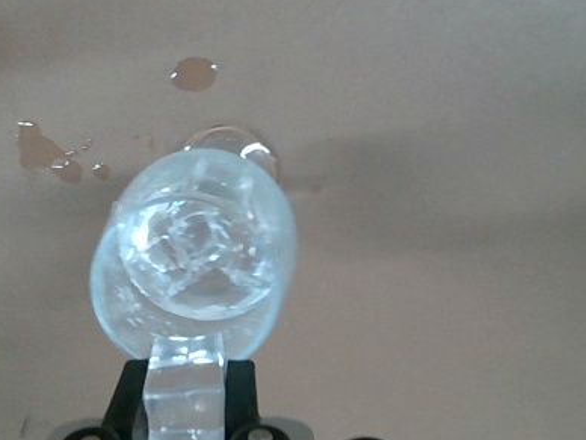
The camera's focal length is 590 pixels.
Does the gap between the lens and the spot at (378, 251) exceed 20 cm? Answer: yep
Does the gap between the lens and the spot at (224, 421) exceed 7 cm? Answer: yep
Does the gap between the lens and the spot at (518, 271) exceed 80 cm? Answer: nope
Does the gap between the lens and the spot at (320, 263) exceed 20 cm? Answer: yep
